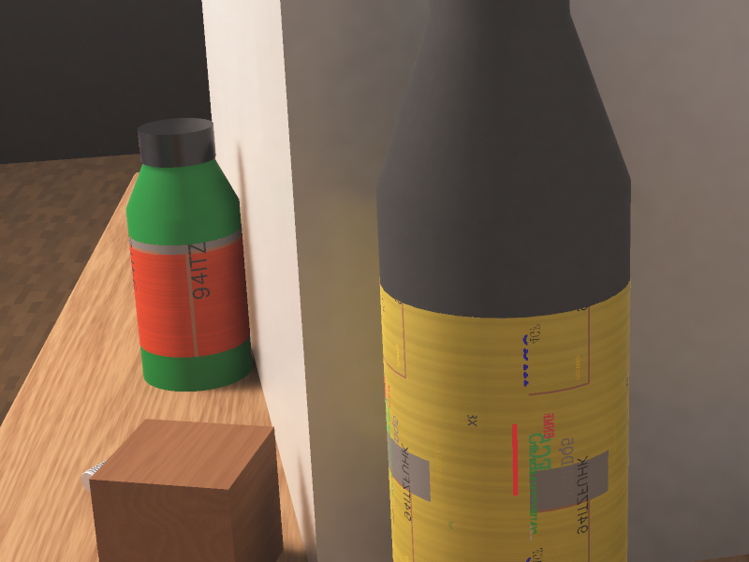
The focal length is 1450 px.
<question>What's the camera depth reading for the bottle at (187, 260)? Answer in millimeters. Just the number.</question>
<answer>569</answer>
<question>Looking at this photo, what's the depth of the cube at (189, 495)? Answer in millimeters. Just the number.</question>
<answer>412</answer>
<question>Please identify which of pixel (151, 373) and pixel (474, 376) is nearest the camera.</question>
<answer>pixel (474, 376)</answer>
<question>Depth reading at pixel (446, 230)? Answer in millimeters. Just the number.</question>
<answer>318</answer>
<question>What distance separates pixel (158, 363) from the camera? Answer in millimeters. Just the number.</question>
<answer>587</answer>
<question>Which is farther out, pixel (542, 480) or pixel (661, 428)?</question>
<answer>pixel (661, 428)</answer>
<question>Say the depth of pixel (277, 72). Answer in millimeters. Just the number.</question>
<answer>393</answer>
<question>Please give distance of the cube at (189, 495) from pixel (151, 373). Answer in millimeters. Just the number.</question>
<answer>186</answer>
